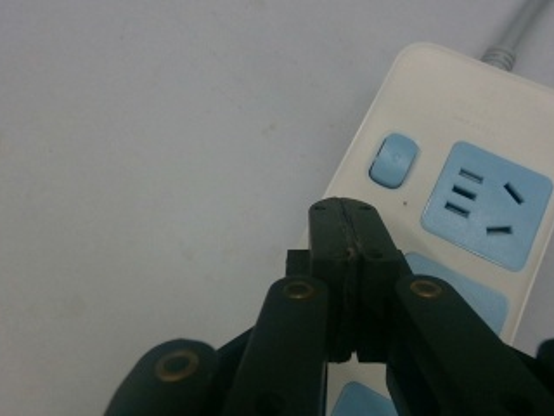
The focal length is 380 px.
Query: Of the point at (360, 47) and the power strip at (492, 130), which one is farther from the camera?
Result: point at (360, 47)
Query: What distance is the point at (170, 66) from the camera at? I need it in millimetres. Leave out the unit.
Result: 178
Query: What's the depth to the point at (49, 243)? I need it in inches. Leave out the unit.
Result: 6.4
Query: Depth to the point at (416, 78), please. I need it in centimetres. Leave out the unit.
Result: 12.9
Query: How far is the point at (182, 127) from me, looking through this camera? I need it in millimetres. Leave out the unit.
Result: 169
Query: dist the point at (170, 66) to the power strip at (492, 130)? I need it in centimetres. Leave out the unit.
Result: 14.0
